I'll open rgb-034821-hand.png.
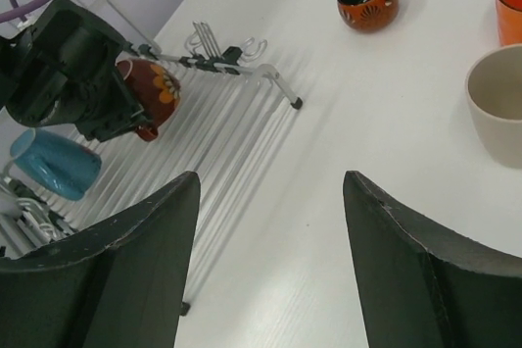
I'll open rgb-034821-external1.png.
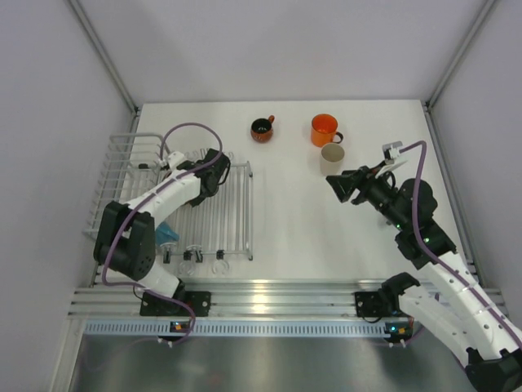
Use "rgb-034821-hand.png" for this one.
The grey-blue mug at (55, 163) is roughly 7.5 centimetres across.
